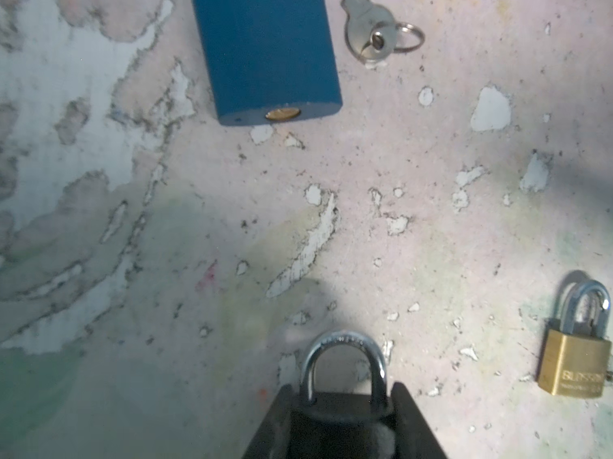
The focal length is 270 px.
Prompt: how to center the jaws on the loose key? left or right, up or down, how much
Response: 1.2 centimetres to the right, 10.7 centimetres up.

Prompt: what in-plane offset gets the end effector aligned with the blue padlock @ (264, 44) in the wrist cam view
Response: 2.0 centimetres to the left, 9.9 centimetres up.

Prompt: hand lined up w/ the brass padlock @ (573, 364) to within 5 centimetres? (yes/no)
Response: No.

Prompt: Forward gap along the gripper's pointing direction between gripper tips and the blue padlock @ (264, 44)?
Response: Approx. 2.9 centimetres.

Prompt: Camera-to-loose key range?
Response: Approx. 9.7 centimetres.

Prompt: Figure out the distance from the fingertips to the black padlock @ (342, 415).
Response: Approx. 1.5 centimetres.

